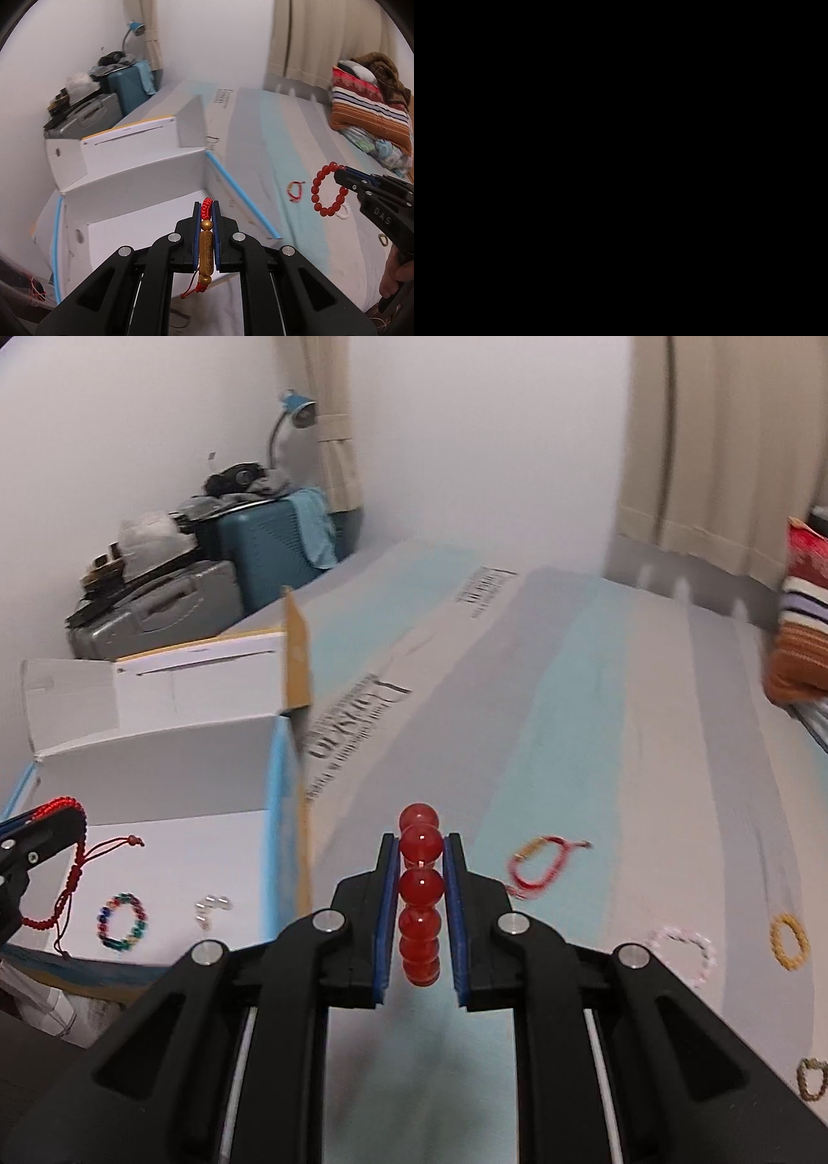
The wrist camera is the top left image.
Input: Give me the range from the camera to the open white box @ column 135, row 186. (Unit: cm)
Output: 30.5cm
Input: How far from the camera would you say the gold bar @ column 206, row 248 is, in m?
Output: 0.087m
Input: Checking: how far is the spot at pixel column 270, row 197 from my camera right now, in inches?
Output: 15.2in
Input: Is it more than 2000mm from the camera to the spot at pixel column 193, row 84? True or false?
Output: false
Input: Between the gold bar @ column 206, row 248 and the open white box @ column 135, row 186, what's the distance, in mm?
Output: 263mm
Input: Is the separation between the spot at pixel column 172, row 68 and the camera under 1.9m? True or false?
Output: true
